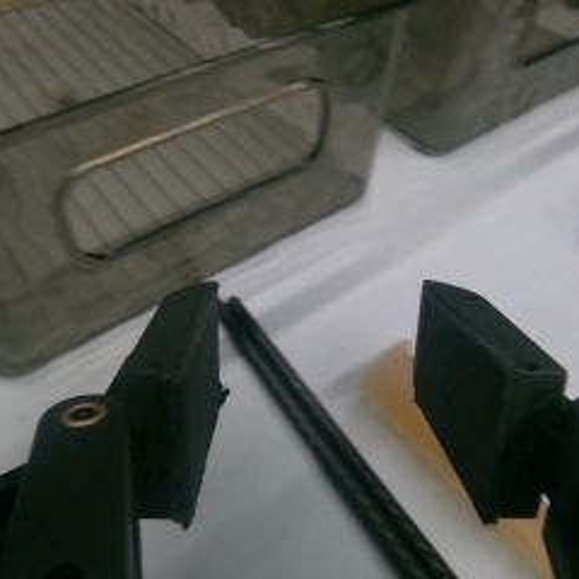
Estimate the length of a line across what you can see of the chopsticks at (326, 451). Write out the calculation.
True span ≈ 1.2 cm
Edge pixels: (315, 460), (347, 435)
Apparent span = √((347 - 315)² + (460 - 435)²) = 41 px
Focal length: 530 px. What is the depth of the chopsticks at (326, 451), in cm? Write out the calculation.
Depth = focal length × true span / apparent span = 530 × 1.2 / 41 = 15.5 cm
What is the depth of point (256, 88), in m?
0.14
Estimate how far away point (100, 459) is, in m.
0.06
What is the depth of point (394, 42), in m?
0.16
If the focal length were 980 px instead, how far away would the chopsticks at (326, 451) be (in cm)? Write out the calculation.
Depth = focal length × true span / apparent span = 980 × 1.2 / 41 = 28.7 cm
